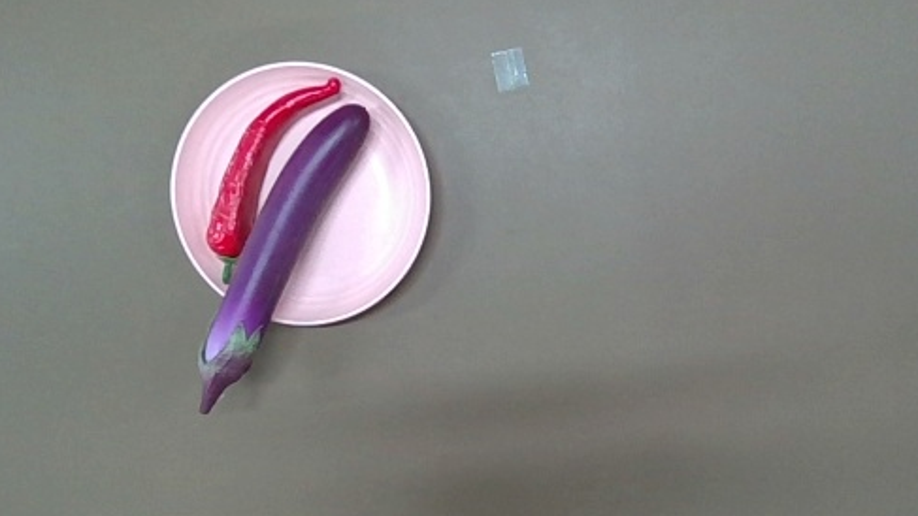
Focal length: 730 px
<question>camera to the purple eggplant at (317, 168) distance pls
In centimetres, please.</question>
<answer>~53.1 centimetres.</answer>
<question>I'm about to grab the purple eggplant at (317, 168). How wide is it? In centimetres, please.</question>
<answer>~3.5 centimetres.</answer>
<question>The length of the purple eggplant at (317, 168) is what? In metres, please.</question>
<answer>~0.236 metres.</answer>
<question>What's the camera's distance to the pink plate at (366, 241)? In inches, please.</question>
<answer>~22.4 inches.</answer>
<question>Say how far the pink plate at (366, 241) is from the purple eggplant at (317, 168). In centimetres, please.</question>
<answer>~6.9 centimetres.</answer>
